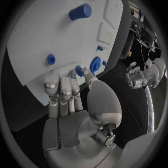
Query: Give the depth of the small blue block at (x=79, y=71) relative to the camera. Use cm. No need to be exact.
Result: It's about 13 cm away.
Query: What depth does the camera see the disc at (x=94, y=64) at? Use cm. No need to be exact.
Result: It's roughly 19 cm from the lens.
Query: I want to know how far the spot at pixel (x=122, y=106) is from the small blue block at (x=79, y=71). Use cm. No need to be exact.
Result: It's about 94 cm.
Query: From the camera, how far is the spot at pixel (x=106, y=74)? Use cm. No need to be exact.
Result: The spot at pixel (x=106, y=74) sits about 102 cm away.
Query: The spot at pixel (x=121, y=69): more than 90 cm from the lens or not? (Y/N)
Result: Y
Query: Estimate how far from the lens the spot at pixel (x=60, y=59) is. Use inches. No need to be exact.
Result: The depth is 3 in.
